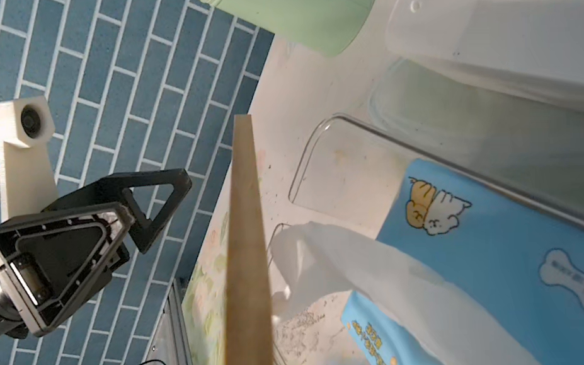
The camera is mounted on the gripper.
Straight-line distance, the spot at [350, 65] to the spot at [43, 4] in centimeters?
Answer:
Approx. 45.0 centimeters.
Please report the distance between the lens and the spot at [325, 126]. Give it in centimeters.
Answer:
Approx. 45.3 centimeters.
Let me know the depth of the spot at [350, 65]. Give it in centimeters.
Answer:
Approx. 43.9 centimeters.
Identify whichever of the spot at [358, 131] and the spot at [81, 162] lies farther from the camera.
Answer:
The spot at [81, 162].
How much distance lies between the spot at [358, 131] and the spot at [189, 154], point to point in centimeters?
Answer:
Approx. 39.8 centimeters.
